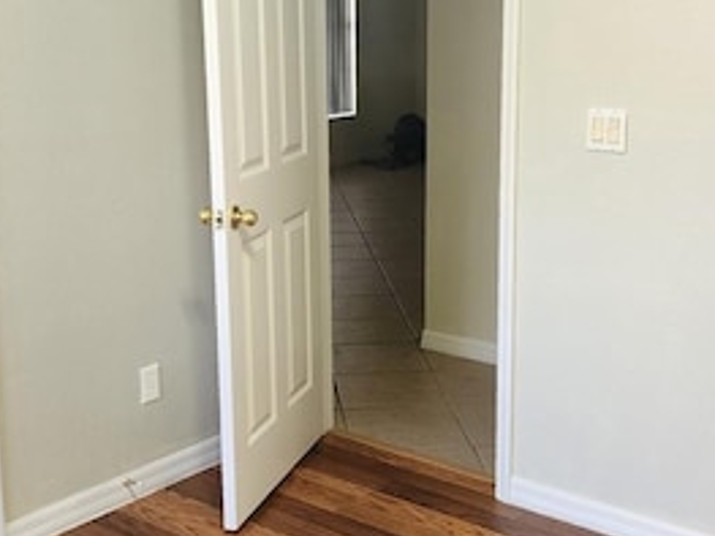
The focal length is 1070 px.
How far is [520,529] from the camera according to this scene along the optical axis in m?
3.00

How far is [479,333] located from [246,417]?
1.67 metres

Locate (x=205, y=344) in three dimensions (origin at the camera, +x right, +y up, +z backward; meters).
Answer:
(-0.48, -0.24, -3.38)

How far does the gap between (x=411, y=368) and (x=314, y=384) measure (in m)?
0.89

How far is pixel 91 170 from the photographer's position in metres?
2.94

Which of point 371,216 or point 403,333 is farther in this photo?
point 371,216

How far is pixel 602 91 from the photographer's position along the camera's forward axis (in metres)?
2.74

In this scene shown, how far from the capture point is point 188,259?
129 inches

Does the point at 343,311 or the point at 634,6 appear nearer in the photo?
the point at 634,6

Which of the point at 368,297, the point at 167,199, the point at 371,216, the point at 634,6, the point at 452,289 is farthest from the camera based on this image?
the point at 371,216

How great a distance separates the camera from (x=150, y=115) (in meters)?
3.07

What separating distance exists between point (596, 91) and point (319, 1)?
1030 mm

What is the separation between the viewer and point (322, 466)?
3426 millimetres

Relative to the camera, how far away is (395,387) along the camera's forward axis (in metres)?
4.13

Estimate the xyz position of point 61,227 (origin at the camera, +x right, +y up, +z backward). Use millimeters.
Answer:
(-796, 110, -2890)

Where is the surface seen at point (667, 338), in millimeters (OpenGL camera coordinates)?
(801, -183, -2758)

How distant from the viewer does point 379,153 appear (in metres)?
9.67

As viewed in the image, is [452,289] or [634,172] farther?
[452,289]

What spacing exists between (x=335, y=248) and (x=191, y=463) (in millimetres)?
3179

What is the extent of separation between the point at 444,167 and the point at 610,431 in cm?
171

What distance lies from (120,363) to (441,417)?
1237mm

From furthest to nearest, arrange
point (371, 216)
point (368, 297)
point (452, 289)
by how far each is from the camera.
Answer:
point (371, 216) > point (368, 297) > point (452, 289)

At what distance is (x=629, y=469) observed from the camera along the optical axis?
2904 mm
